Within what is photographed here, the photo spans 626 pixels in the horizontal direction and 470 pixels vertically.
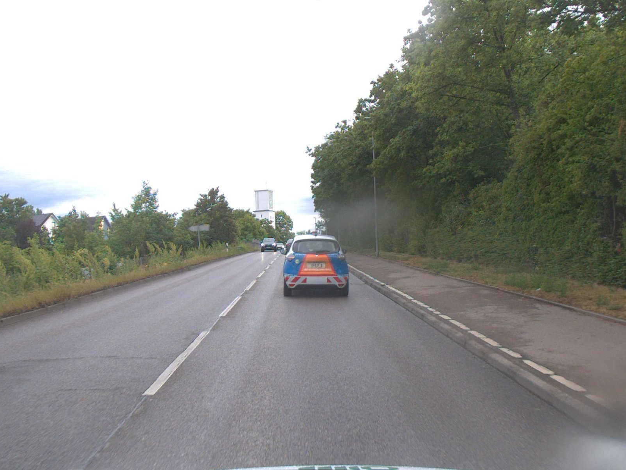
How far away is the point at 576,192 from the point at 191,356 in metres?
10.5

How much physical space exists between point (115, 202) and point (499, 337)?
4688 centimetres

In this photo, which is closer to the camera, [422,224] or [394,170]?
[422,224]

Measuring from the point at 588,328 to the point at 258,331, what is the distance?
195 inches

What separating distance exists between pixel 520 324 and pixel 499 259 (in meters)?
11.7

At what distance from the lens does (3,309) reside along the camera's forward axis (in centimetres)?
1160

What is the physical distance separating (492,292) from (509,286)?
1.85ft

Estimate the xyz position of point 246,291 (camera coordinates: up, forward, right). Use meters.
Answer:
(-1.52, 17.98, -1.89)

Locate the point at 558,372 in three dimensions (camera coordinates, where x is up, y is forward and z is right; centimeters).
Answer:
(-134, 646, 251)

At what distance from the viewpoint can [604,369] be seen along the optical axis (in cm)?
645

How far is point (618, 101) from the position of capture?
50.2 feet

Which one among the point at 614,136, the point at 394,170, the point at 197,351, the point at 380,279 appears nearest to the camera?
the point at 197,351

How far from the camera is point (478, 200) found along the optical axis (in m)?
23.4

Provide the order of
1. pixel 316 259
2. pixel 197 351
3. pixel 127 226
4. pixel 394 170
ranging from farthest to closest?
pixel 127 226
pixel 394 170
pixel 316 259
pixel 197 351

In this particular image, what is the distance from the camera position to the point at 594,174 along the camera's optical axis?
13.9m

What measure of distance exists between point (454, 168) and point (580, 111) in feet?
38.1

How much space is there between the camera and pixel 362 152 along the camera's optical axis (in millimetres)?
49235

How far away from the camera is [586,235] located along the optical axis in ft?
48.1

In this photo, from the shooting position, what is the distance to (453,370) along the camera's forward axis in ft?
23.7

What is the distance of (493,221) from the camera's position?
21.7 meters

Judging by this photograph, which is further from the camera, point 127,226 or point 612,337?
point 127,226

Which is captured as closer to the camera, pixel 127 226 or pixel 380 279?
pixel 380 279

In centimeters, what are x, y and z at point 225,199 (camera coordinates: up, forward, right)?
(353, 6522, -903)
